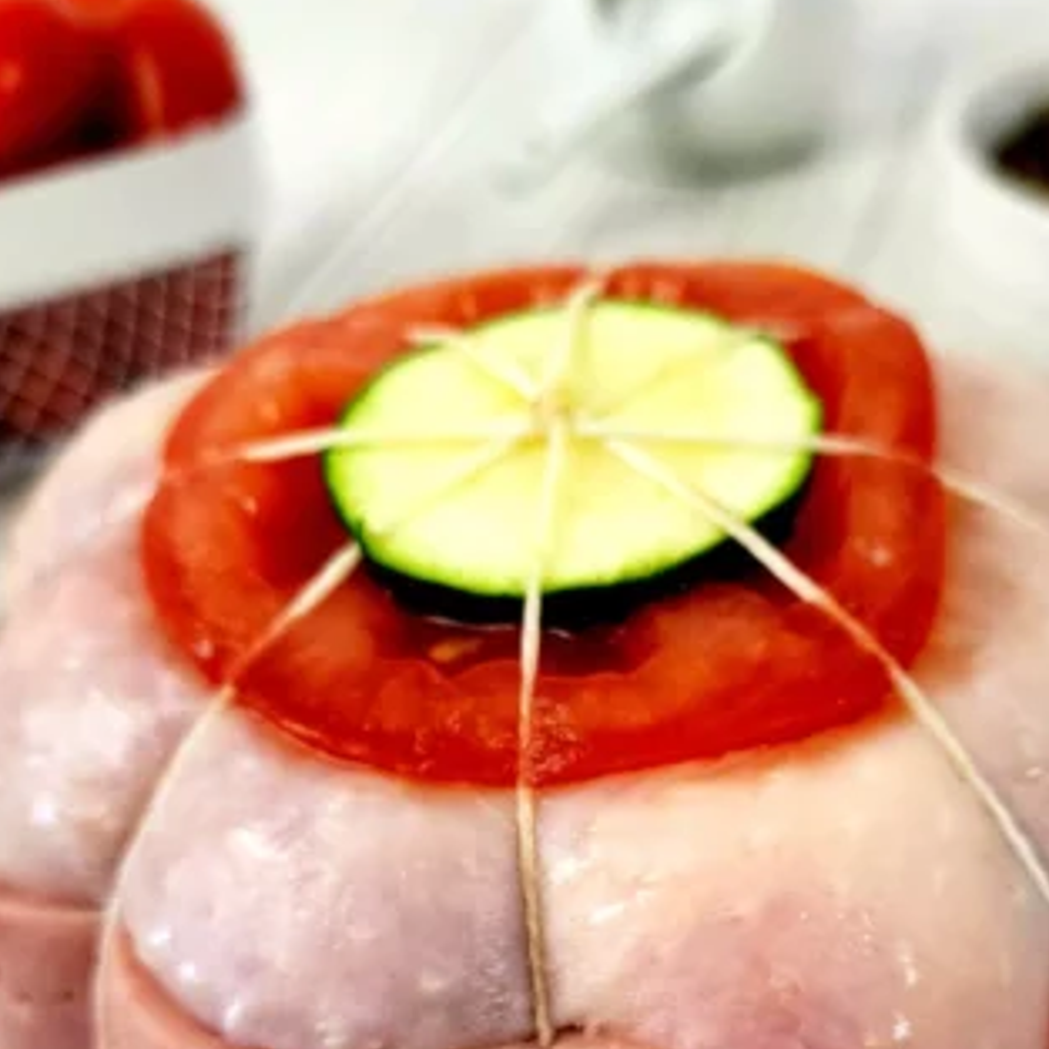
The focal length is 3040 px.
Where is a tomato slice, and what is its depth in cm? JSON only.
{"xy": [591, 668], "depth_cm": 31.8}
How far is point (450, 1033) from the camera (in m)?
0.309
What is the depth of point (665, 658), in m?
0.315
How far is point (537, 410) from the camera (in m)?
0.336
